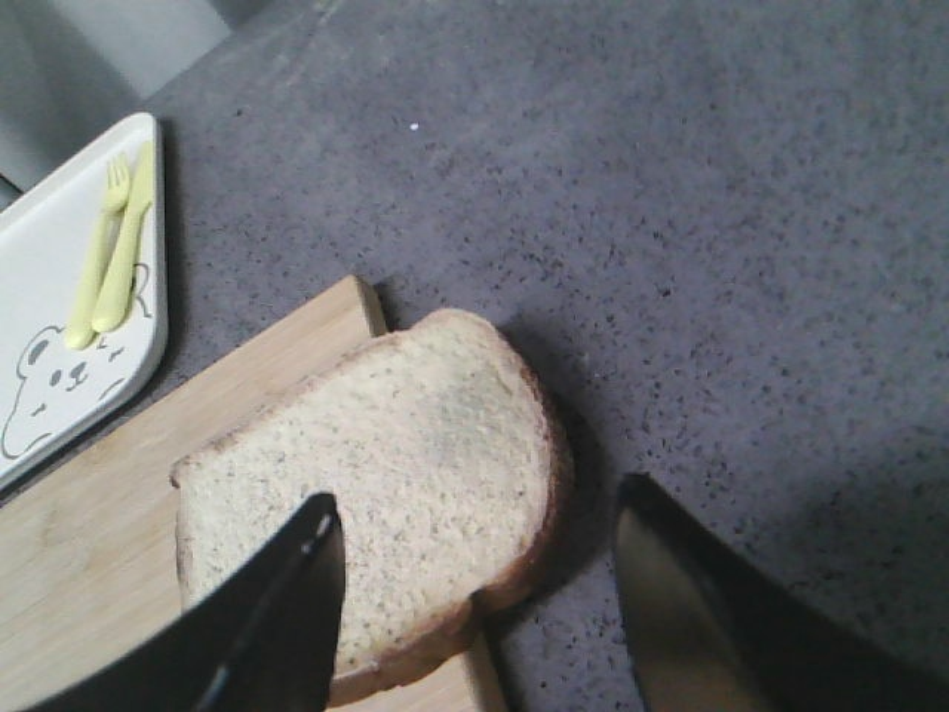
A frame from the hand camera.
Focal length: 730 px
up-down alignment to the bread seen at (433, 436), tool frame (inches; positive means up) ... -1.5
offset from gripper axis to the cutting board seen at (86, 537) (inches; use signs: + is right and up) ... -6.5, -4.6
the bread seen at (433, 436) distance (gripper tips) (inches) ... 4.4
